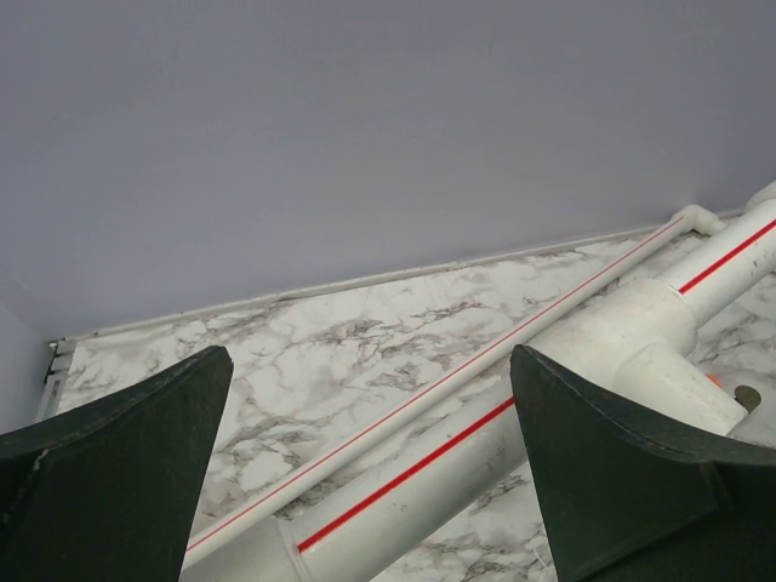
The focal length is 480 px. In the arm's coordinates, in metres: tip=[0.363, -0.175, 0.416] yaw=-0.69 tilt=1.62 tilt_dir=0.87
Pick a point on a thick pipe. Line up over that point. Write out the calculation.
Thick pipe: pixel (485, 466)
Going straight down, the gripper lands: below the picture
Gap right in the picture ≈ 0.032 m
Gap up in the picture ≈ -0.031 m (as if seen from straight overhead; perspective puts the point's pixel above the landing spot)
Picture right, in the arm's axes = (cos(yaw), sin(yaw)) = (cos(-0.69), sin(-0.69)) = (0.771, -0.637)
Picture up, in the arm's axes = (-sin(yaw), cos(yaw)) = (0.637, 0.771)
Move = gap right * picture right + gap up * picture up = 0.032 * (0.771, -0.637) + (-0.031) * (0.637, 0.771) = (0.005, -0.044) m
Goal = tip + move = (0.363, -0.175) + (0.005, -0.044) = (0.368, -0.219) m
Length of the move = sqrt(0.005^2 + (-0.044)^2) = 0.044 m
Lined up before moving (within 0.02 m)? 0.044 >= 0.02, so no
